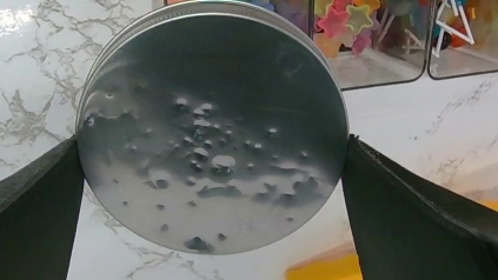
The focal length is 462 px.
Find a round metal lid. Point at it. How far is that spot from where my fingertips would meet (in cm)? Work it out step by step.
Where the fingertips would meet: at (214, 151), depth: about 14.9 cm
Round metal lid: at (213, 115), depth: about 13.1 cm
Forward = object depth - fingertip depth = 13.1 - 14.9 = -1.8 cm
Right of the fingertips: about 0.0 cm
Down from the fingertips: about -1.3 cm
Straight-line distance = sqrt(forward^2 + right^2 + down^2) = sqrt((-1.8)^2 + 0.0^2 + (-1.3)^2) = 2.2 cm
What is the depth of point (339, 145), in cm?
13.6
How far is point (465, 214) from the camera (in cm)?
8.5
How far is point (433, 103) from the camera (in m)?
0.369
